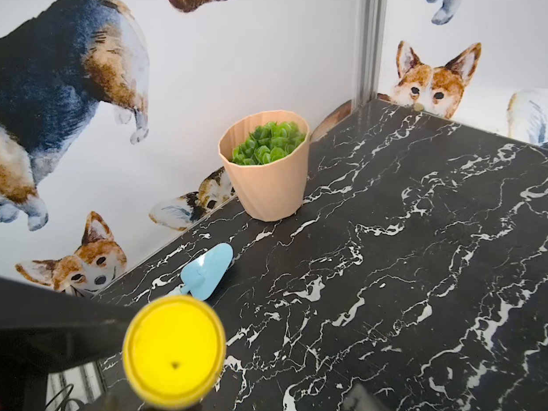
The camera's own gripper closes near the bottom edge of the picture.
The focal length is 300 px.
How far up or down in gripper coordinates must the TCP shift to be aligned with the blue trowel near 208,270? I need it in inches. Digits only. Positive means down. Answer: 5.8
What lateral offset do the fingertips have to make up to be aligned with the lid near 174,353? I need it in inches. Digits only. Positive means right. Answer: -0.8
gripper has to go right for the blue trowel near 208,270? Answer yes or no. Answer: No.
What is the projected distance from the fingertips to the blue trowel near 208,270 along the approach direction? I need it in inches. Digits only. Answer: 12.4
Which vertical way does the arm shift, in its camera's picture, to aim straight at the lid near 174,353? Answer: up
